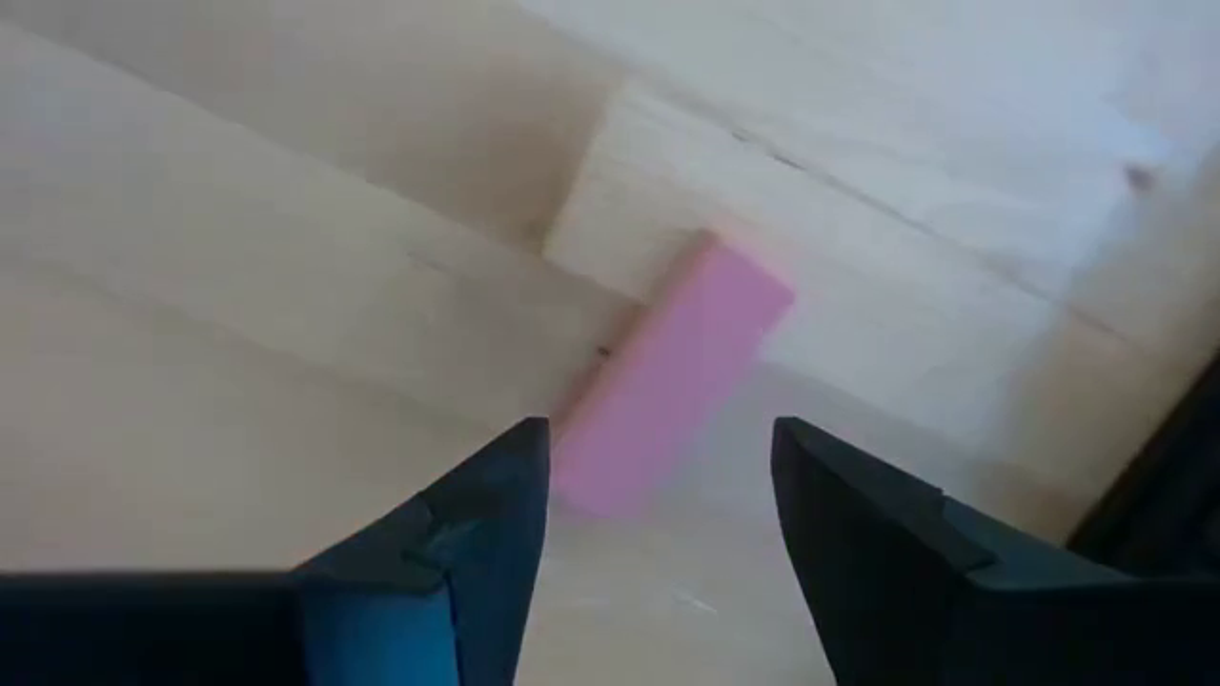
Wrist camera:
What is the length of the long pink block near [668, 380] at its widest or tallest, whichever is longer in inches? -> roughly 3.4 inches
